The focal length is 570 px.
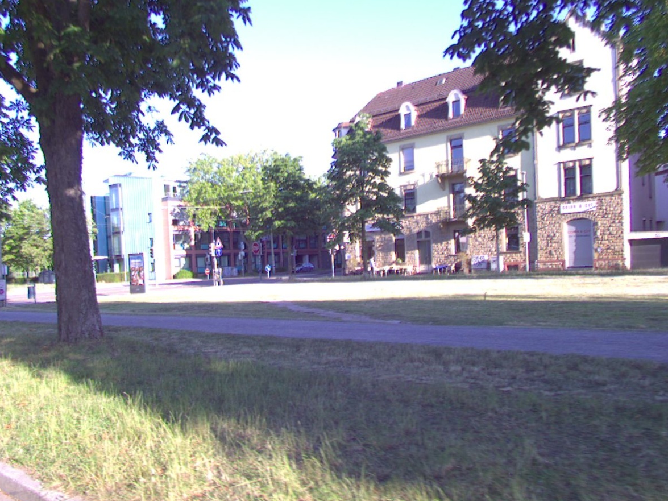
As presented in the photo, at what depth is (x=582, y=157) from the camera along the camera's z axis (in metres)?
40.6

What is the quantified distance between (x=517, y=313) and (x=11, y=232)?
219 ft

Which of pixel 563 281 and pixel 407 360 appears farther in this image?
pixel 563 281

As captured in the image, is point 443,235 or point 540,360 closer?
point 540,360

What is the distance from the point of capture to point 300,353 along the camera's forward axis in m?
7.71

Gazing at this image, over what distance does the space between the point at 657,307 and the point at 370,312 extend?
19.1 ft

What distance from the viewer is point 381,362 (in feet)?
22.8

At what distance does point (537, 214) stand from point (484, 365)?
38.5 m

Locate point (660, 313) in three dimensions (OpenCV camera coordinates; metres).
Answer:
(5.90, 1.13, 10.80)

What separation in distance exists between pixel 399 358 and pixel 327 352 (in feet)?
3.79

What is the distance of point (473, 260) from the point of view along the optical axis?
45.1 metres

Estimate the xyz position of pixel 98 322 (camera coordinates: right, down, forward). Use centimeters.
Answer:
(-409, 121, 948)

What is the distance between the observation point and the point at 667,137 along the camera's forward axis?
944 inches

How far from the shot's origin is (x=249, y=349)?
827cm

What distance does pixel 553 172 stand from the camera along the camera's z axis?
137 feet

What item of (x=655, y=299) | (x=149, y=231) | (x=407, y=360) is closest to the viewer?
(x=407, y=360)

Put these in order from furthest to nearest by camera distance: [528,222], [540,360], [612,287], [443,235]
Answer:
[443,235]
[528,222]
[612,287]
[540,360]

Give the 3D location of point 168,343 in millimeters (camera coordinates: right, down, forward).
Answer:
(-2749, 1490, 9141)

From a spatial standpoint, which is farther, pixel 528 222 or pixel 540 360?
pixel 528 222

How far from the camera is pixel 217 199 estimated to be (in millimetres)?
74571

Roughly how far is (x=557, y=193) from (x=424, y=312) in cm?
3206

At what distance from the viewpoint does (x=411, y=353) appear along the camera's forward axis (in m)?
7.22

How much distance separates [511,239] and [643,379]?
149ft
